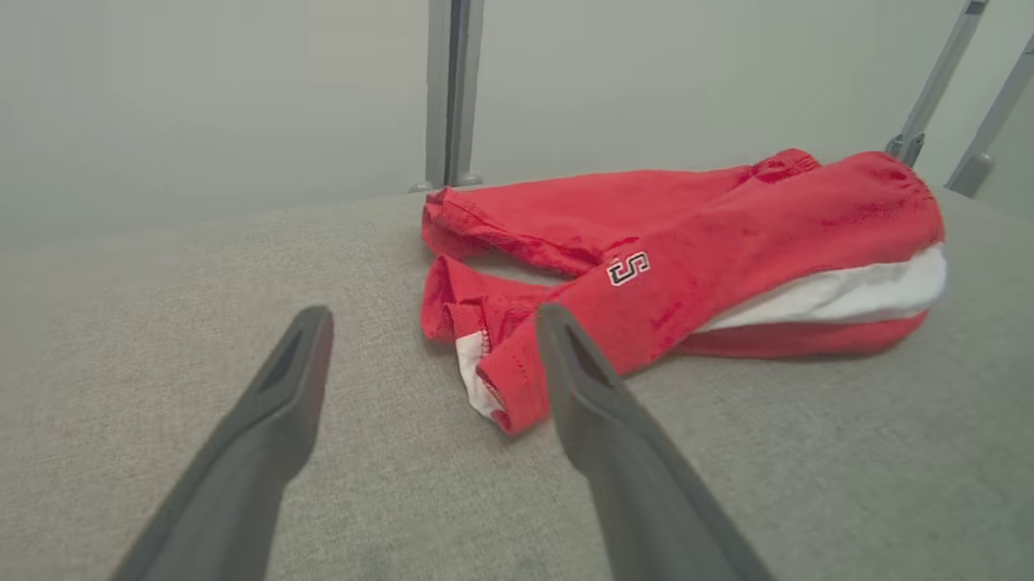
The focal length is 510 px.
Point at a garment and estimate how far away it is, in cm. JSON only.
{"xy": [769, 258], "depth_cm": 22.1}
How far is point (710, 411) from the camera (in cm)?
20.7
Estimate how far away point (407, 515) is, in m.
0.166
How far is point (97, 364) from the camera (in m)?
0.215
